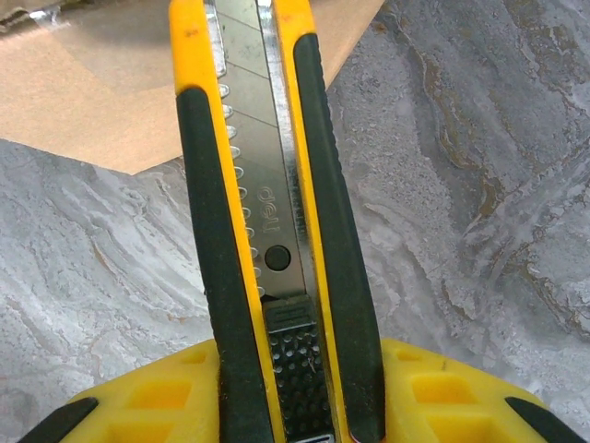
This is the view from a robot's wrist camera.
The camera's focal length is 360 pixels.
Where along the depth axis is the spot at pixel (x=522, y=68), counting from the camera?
Close to 270mm.
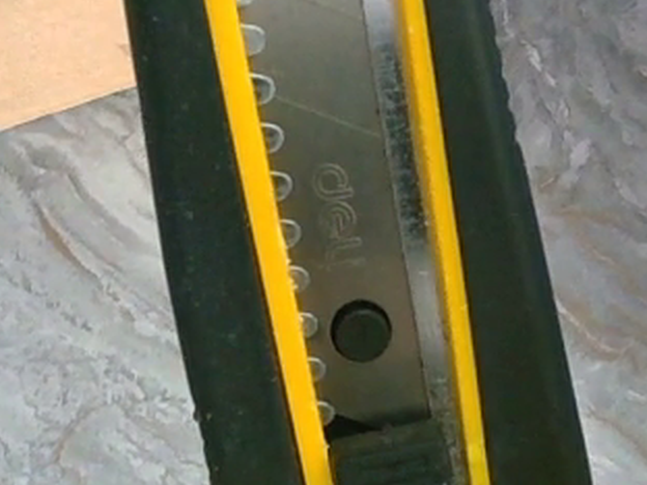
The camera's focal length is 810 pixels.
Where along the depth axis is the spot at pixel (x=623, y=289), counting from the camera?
Close to 240mm.
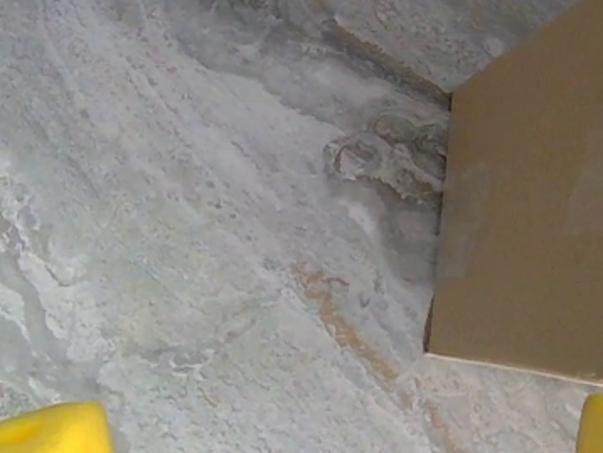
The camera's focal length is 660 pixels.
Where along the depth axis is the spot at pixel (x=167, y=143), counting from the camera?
Close to 299mm.
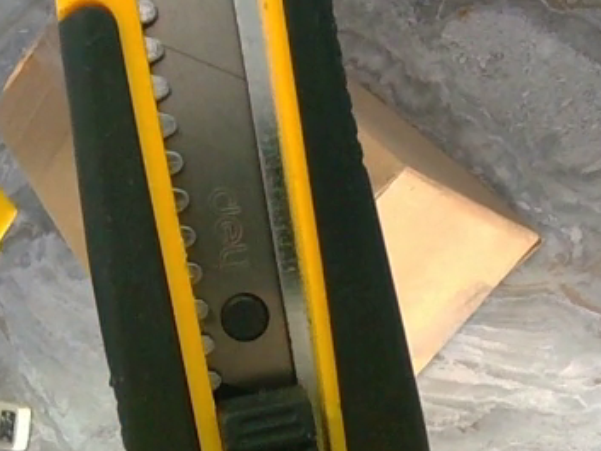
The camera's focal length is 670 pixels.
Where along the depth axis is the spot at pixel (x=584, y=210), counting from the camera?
Close to 346mm.
